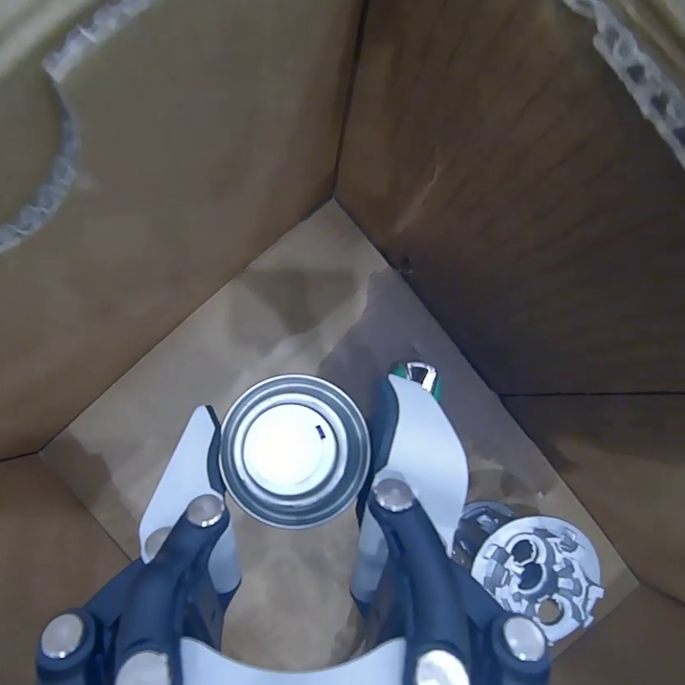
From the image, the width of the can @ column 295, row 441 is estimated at 0.039 meters.
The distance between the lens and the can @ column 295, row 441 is 0.103 meters.
